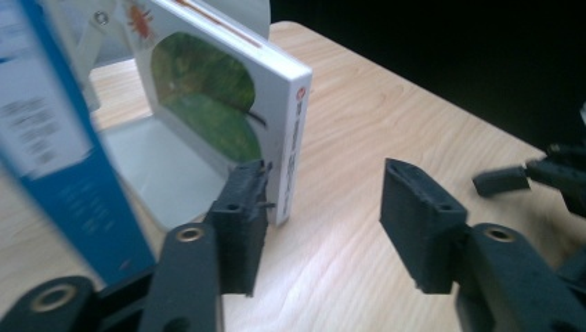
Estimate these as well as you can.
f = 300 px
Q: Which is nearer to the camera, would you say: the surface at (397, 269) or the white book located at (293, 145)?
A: The white book located at (293, 145), by the look of it.
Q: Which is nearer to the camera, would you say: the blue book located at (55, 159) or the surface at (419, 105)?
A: The blue book located at (55, 159), by the look of it.
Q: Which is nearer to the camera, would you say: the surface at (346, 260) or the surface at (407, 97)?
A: The surface at (346, 260), by the look of it.
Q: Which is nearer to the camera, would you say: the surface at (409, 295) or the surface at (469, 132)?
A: The surface at (409, 295), by the look of it.
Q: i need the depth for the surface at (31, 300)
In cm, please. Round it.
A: It's about 5 cm away.
